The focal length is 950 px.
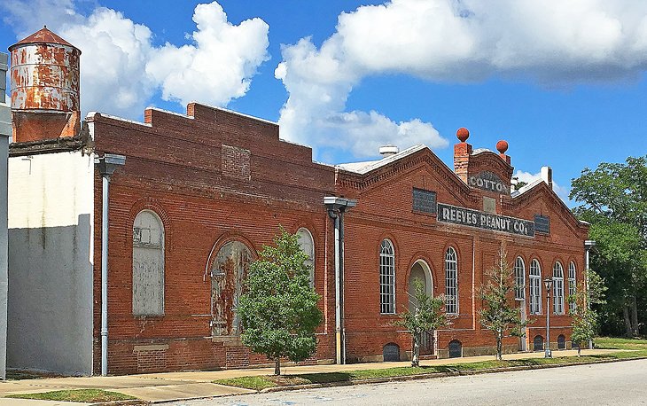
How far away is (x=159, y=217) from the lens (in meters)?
24.5

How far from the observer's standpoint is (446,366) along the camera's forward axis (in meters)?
29.5

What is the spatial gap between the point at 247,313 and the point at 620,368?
15.7m

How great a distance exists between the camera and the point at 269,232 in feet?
92.0

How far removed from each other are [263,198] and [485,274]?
48.0 feet

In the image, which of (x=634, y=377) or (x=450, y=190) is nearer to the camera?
(x=634, y=377)

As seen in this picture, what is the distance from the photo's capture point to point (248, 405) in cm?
1748

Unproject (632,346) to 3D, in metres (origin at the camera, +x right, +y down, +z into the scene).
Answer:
(16.68, 7.73, 51.38)

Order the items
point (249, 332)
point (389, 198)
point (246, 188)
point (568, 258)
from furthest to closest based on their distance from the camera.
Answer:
point (568, 258) > point (389, 198) > point (246, 188) > point (249, 332)

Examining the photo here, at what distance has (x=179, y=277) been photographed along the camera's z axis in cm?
2498

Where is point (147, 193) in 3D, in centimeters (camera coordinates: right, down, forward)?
(-445, -24, 2406)

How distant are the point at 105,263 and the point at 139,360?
8.70 feet

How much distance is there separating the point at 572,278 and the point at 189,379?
2992 centimetres

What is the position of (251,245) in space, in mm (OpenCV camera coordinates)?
(-2074, 1234, 27312)

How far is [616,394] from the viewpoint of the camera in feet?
69.3

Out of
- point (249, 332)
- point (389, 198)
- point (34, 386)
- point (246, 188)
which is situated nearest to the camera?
point (34, 386)

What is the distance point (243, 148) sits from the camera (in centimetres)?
2731

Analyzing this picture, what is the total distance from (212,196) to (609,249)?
130ft

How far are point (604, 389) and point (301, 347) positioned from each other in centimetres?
722

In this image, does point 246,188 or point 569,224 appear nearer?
point 246,188

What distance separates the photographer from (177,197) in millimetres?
25000

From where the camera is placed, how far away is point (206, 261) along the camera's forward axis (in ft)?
84.8

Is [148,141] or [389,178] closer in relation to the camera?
[148,141]
